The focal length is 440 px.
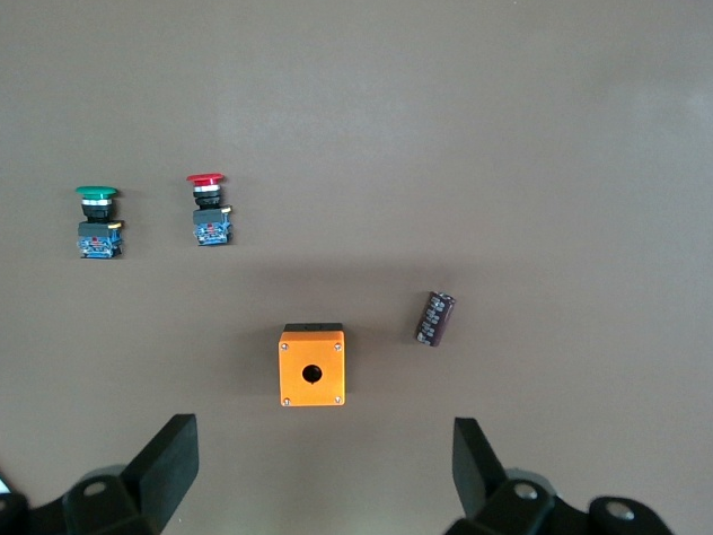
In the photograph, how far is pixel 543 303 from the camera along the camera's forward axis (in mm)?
550

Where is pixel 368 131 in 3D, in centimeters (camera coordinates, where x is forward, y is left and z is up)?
(49.9, -1.4, 15.5)

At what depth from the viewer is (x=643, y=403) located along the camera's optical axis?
1.927 ft

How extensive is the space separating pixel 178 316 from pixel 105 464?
0.751 feet

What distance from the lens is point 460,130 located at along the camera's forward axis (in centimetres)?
50.3

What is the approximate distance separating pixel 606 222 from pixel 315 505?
0.530 m

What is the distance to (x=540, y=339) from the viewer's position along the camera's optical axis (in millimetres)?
560

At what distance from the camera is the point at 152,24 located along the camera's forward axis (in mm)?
465

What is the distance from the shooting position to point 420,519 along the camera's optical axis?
606mm

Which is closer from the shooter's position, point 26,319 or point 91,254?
point 91,254

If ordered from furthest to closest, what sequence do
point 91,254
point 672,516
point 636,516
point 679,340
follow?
point 672,516
point 679,340
point 91,254
point 636,516

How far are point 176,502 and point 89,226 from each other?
0.433 metres

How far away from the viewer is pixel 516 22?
48.3 cm

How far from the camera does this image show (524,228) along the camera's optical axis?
53.0 cm

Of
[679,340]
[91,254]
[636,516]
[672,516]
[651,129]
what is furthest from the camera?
[672,516]

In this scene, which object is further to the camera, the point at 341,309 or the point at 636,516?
the point at 341,309

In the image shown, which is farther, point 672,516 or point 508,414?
point 672,516

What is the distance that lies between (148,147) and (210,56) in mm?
121

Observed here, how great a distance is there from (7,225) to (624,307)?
0.755 metres

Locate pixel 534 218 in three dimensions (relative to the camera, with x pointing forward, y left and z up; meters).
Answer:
(0.528, -0.216, 0.060)

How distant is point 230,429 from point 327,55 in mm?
469

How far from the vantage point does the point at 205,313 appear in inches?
20.89

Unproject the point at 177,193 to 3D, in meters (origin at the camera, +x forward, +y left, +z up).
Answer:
(0.502, 0.206, 0.085)
